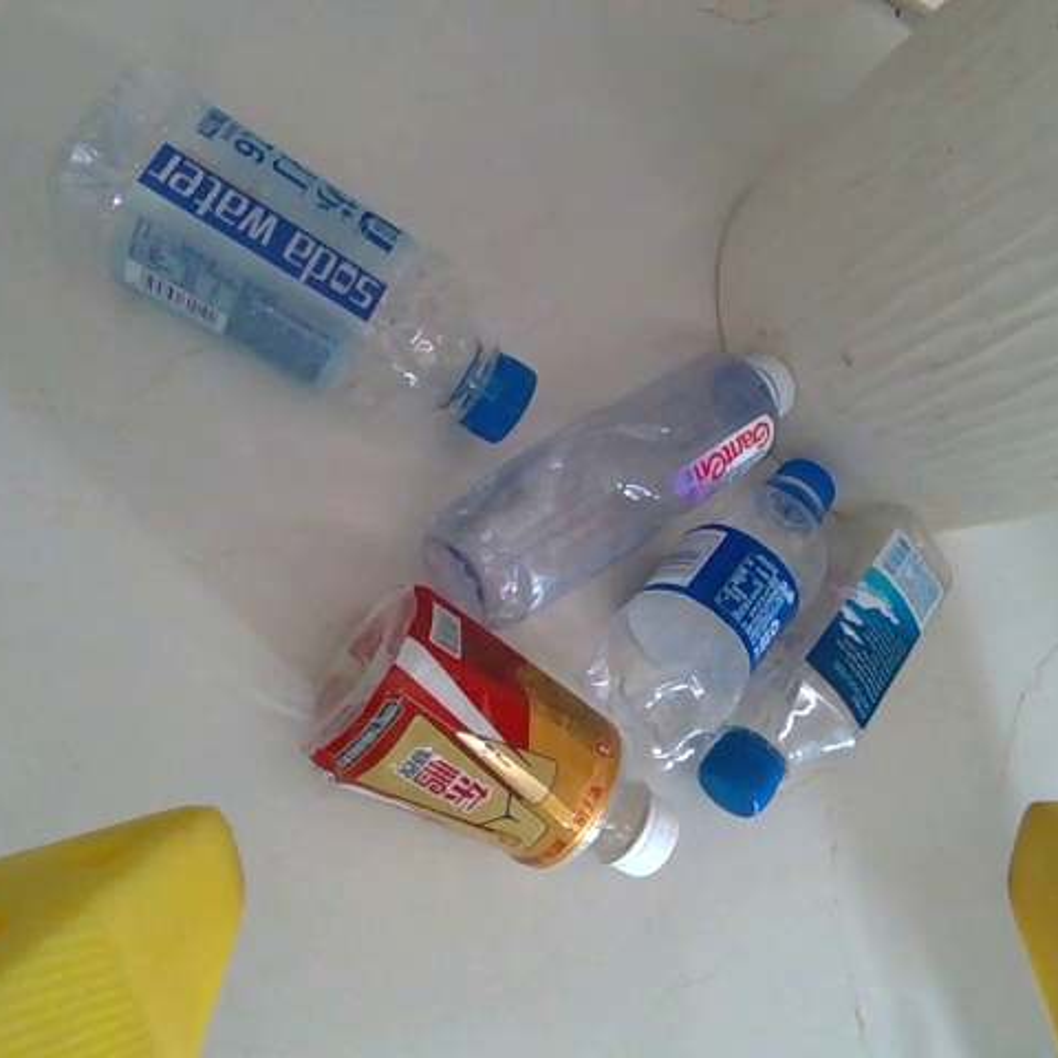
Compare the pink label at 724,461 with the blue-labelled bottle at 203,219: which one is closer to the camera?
The blue-labelled bottle is the nearer one.
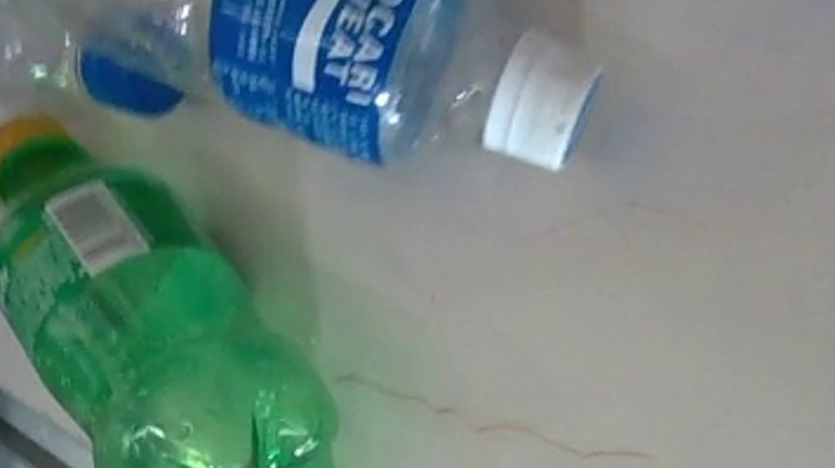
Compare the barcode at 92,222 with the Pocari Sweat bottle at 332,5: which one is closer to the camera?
The Pocari Sweat bottle is the nearer one.
